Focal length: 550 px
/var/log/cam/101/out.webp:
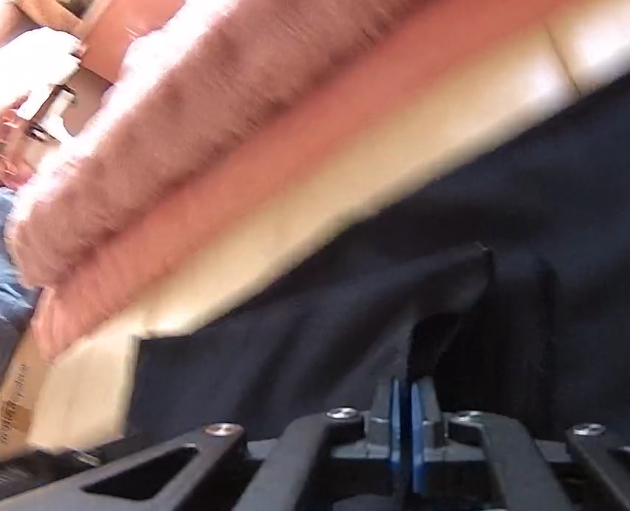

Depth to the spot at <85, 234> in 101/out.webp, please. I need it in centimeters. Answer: 61.6 cm
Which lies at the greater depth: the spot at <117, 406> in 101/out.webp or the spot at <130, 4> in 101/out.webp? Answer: the spot at <130, 4> in 101/out.webp
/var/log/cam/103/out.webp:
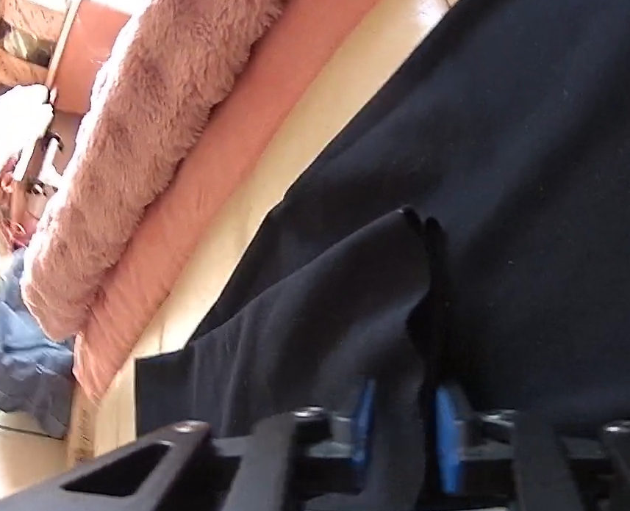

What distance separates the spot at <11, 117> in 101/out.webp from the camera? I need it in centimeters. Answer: 144.9 cm
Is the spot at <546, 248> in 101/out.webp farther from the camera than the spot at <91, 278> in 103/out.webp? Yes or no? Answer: no
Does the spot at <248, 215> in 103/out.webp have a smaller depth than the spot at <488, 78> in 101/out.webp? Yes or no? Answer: no
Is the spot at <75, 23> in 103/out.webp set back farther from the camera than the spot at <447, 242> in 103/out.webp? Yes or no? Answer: yes
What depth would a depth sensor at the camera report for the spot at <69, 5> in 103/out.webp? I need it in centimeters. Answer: 161.4 cm
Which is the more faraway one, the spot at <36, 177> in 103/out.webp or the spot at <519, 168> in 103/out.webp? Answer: the spot at <36, 177> in 103/out.webp
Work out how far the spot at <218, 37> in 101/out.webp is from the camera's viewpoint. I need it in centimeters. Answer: 42.4 cm
